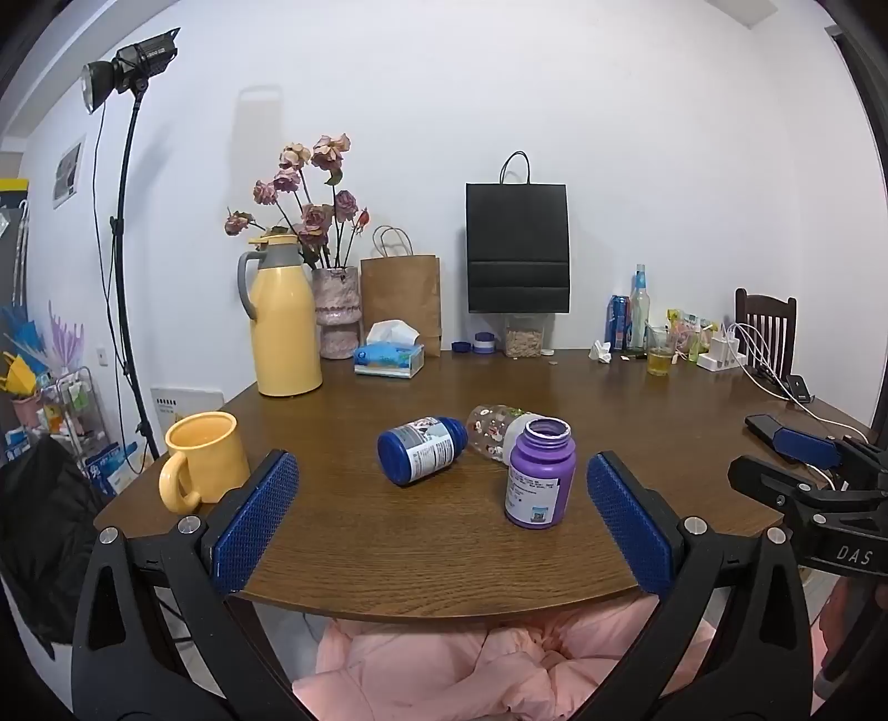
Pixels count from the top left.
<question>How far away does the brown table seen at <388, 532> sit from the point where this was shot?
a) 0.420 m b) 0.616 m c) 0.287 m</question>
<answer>c) 0.287 m</answer>
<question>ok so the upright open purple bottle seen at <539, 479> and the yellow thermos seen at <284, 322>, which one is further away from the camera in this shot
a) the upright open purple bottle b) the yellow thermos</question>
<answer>b) the yellow thermos</answer>
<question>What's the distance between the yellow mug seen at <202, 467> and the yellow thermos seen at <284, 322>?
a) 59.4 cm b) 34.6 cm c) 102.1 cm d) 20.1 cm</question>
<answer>b) 34.6 cm</answer>
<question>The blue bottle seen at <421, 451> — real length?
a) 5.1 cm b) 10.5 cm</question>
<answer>b) 10.5 cm</answer>
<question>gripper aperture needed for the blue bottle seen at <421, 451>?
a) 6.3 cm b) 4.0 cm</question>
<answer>a) 6.3 cm</answer>
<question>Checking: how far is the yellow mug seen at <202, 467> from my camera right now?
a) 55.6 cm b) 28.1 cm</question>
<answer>b) 28.1 cm</answer>
